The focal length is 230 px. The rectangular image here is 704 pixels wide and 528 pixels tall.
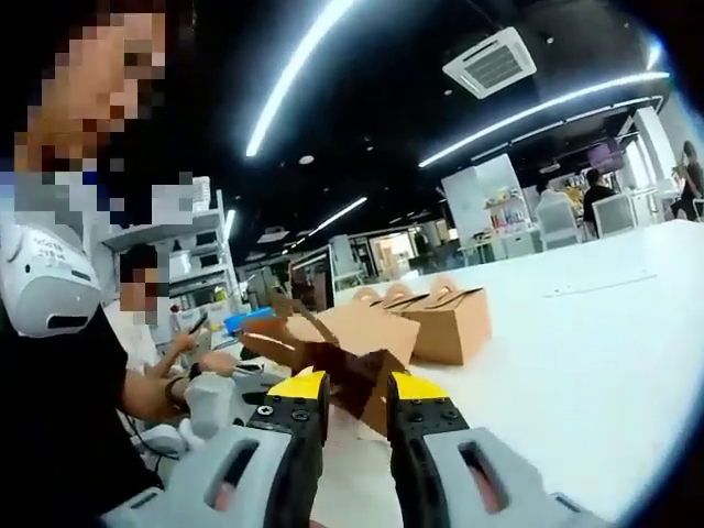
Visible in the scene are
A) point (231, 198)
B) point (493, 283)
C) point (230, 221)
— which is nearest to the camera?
point (493, 283)

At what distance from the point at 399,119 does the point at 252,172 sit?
230.1 centimetres

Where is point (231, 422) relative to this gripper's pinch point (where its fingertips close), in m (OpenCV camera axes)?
(-0.130, 0.094, 0.030)

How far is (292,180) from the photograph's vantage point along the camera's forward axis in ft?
12.464

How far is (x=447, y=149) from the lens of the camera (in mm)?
3649

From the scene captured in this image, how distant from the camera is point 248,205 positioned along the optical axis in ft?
13.507

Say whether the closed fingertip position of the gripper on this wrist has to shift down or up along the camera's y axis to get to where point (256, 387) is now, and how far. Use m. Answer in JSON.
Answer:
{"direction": "down", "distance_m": 0.076}

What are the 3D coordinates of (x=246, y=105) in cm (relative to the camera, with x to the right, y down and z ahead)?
(-113.2, -164.8, 175.1)

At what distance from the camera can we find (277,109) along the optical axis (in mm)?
1828

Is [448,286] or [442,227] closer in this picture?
[448,286]

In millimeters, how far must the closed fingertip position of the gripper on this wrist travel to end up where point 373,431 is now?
136

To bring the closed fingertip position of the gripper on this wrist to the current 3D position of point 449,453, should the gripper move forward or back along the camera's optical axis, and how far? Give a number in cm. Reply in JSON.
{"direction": "back", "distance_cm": 8.3}

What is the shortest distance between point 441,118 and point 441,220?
3083mm

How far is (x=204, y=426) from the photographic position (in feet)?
0.466

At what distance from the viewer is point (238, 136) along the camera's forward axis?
2.211 meters

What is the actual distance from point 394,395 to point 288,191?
4.514 meters

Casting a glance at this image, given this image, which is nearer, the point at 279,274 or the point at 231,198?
the point at 231,198

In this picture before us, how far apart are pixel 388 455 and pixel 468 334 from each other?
190mm

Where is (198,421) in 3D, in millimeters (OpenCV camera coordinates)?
(-151, 149, 143)

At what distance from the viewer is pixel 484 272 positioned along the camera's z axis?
83.6 centimetres

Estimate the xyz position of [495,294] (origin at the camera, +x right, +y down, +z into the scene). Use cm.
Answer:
(35.6, 7.4, 51.9)

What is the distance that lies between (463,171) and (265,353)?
5710 millimetres

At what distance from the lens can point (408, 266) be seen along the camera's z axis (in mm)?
5293

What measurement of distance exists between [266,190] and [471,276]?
3.924 metres

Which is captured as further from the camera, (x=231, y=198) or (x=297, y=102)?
(x=231, y=198)

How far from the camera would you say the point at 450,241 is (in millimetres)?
5399

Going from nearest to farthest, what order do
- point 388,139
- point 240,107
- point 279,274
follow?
point 240,107 < point 388,139 < point 279,274
